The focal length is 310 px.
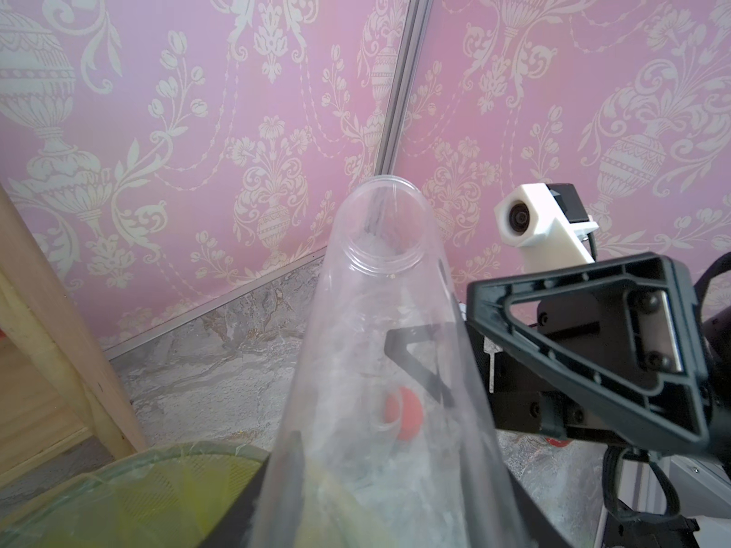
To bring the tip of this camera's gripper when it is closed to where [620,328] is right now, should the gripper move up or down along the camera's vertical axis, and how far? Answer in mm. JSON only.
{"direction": "up", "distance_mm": 29}

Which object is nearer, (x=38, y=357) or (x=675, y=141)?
(x=38, y=357)

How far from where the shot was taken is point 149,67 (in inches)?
15.38

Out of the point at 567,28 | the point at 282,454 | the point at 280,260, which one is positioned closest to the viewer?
the point at 282,454

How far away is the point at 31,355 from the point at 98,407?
3.01 inches

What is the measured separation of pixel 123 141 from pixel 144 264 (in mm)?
188

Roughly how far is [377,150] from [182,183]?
0.464 meters

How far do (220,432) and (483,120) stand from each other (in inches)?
27.89

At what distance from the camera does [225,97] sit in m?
0.468

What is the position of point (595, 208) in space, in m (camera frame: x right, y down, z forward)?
(0.423, -0.113, 0.538)

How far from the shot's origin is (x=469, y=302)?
0.108 meters

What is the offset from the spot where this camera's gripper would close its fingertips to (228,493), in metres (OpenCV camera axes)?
(-0.114, 0.114, 0.158)

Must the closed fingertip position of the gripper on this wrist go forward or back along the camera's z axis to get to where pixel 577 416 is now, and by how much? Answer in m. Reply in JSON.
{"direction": "forward", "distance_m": 0.056}

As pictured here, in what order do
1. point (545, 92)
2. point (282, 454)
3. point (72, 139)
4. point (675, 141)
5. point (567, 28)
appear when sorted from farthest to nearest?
point (545, 92) > point (567, 28) > point (675, 141) > point (72, 139) > point (282, 454)

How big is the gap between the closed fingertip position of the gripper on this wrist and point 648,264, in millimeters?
119

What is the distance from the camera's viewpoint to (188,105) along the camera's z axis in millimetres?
441

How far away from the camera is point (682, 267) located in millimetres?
111

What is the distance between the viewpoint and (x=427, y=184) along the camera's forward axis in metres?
0.771

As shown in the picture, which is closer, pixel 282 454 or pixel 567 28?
pixel 282 454

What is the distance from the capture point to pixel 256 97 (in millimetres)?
501

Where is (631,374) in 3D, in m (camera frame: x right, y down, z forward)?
(0.097, 0.034, 0.106)

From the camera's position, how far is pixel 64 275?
1.477 feet

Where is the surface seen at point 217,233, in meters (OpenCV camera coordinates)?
(-0.272, -0.071, 0.586)

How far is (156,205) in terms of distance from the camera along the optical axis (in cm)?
48.5

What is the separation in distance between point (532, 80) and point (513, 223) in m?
0.489

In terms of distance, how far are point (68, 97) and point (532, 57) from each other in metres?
0.670

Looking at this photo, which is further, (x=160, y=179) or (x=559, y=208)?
(x=160, y=179)
